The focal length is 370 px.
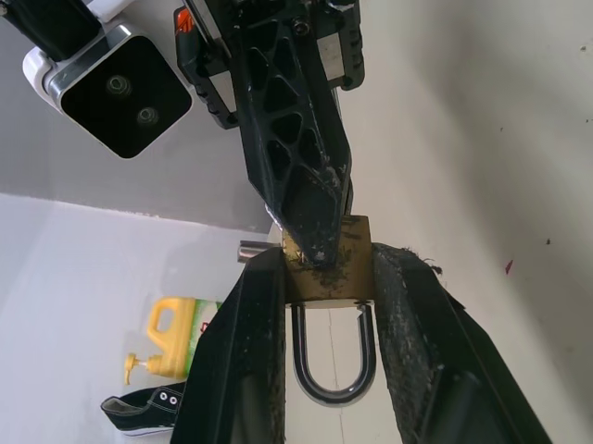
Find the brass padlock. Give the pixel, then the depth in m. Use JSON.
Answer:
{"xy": [326, 272], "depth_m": 0.090}

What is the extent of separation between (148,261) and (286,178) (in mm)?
898

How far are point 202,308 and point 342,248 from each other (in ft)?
2.349

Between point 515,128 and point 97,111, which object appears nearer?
point 97,111

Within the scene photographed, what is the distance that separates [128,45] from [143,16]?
12 millimetres

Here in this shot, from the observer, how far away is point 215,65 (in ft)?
0.390

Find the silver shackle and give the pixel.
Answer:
(334, 365)

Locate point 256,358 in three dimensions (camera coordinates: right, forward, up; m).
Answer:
(-0.007, 0.061, -0.022)

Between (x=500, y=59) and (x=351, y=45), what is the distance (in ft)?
0.356

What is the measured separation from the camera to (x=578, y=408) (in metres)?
0.124

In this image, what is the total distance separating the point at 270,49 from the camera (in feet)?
0.341

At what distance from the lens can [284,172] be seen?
9.6cm

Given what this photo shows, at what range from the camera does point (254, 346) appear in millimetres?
63

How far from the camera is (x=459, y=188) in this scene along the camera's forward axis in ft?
0.681

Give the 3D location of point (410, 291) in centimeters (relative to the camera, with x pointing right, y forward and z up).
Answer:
(2.2, 7.0, -1.3)

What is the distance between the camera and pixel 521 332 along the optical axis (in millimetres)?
151

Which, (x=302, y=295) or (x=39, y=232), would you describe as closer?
(x=302, y=295)

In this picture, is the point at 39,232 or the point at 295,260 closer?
the point at 295,260

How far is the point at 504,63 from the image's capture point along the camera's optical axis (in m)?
0.185
